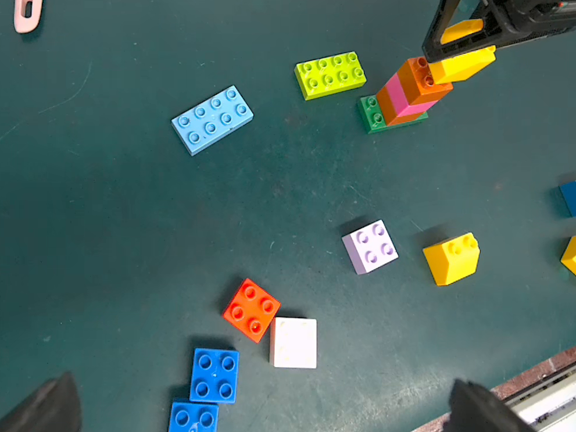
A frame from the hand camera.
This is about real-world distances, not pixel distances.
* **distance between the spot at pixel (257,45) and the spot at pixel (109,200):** 7.3 in.
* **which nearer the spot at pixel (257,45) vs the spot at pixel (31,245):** The spot at pixel (31,245).
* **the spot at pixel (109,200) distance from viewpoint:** 11.5 in.
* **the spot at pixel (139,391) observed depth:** 10.8 in.
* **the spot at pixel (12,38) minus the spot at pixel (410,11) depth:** -4.1 in.
